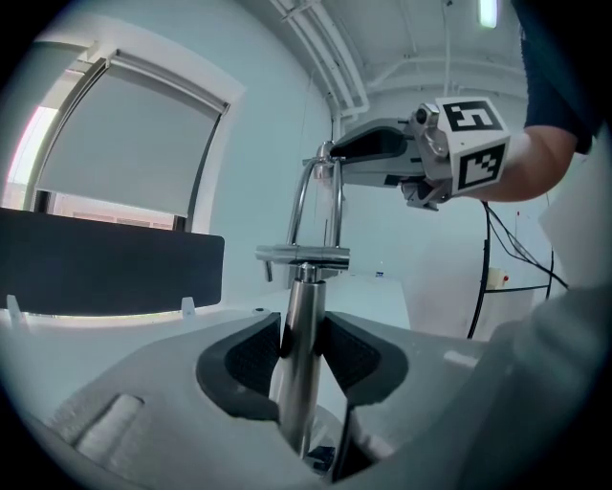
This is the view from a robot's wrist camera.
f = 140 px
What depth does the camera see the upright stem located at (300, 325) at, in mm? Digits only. 95
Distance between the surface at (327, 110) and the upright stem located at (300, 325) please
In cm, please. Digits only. 207.3
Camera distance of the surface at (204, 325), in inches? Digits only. 13.0
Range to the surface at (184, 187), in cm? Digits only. 52.9
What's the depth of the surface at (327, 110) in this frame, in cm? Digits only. 133.9
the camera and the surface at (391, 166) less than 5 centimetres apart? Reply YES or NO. NO.
